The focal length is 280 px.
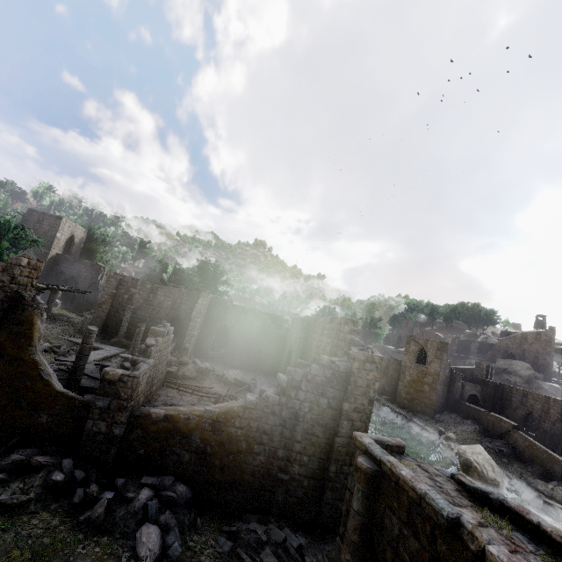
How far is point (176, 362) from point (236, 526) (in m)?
13.9

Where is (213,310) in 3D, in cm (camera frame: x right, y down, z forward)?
(-743, 325, 3108)

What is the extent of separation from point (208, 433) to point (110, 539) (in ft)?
13.2

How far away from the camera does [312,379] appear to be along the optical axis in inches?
481

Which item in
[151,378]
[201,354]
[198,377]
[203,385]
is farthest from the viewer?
[201,354]

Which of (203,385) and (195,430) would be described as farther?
(203,385)

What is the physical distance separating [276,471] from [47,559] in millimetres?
7312

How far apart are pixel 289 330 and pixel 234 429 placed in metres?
18.4

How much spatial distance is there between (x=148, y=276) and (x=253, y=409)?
38986mm

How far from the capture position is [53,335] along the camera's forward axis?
75.4 feet

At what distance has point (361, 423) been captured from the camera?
11977 millimetres

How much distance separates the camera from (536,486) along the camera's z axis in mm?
27031

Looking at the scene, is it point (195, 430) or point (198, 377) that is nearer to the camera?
point (195, 430)

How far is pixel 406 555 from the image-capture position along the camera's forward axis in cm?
579

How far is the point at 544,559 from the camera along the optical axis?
16.2ft

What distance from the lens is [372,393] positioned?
39.9 feet

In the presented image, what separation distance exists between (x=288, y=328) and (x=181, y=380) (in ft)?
45.3

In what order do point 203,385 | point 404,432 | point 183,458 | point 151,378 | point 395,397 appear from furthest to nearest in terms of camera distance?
point 395,397
point 404,432
point 203,385
point 151,378
point 183,458

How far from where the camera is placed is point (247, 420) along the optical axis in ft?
38.4

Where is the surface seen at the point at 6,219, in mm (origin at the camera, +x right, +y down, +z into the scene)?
(-26703, -5939, 27344)

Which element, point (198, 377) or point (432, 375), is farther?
point (432, 375)

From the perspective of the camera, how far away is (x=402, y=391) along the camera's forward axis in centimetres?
4609

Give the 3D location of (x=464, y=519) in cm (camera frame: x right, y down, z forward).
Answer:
(332, 432, 509)
